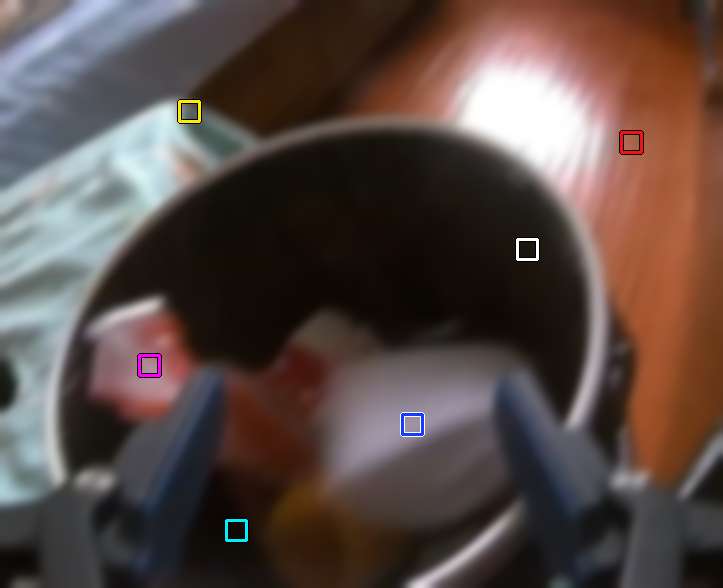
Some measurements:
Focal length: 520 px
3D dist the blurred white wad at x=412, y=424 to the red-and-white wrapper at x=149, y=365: 9.6 cm
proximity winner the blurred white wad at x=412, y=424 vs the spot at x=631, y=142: the blurred white wad at x=412, y=424
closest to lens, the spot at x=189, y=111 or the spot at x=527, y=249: the spot at x=527, y=249
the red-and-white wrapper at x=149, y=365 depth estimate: 17.5 cm
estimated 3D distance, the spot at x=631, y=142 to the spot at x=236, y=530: 97.4 cm
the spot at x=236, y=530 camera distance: 19.4 cm
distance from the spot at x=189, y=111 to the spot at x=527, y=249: 36.7 cm
